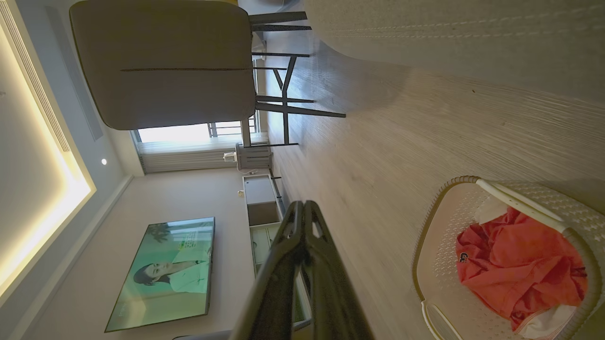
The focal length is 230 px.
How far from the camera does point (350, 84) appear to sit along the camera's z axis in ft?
3.340

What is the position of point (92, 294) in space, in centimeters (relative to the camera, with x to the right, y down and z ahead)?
(-179.0, 108.1, 192.3)

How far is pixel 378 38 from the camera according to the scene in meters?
0.275

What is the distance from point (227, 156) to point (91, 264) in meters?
2.022

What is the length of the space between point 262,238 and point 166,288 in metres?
0.884

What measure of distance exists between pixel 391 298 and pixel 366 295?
0.768 ft

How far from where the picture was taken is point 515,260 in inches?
13.93

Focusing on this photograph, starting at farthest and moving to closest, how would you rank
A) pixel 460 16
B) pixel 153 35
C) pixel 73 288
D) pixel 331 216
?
pixel 73 288 > pixel 331 216 > pixel 153 35 > pixel 460 16

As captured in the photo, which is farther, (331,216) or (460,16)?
(331,216)

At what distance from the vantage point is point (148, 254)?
2.247 m

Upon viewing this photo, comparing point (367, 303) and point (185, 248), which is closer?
point (367, 303)

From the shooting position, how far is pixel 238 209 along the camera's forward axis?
299.0 centimetres

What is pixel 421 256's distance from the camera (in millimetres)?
459

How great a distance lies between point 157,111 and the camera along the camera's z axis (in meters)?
0.831

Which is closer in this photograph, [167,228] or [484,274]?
[484,274]

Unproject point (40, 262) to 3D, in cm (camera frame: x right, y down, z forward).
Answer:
(-242.2, 87.0, 204.3)

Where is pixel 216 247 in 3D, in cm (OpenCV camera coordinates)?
(-89.2, 82.0, 242.5)

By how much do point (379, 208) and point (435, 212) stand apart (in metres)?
0.480

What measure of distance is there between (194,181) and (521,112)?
3789 mm

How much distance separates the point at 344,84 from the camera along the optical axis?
1065mm

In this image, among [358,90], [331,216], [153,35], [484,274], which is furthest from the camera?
[331,216]

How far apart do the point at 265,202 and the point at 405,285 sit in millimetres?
1895

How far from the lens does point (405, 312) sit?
0.777 m
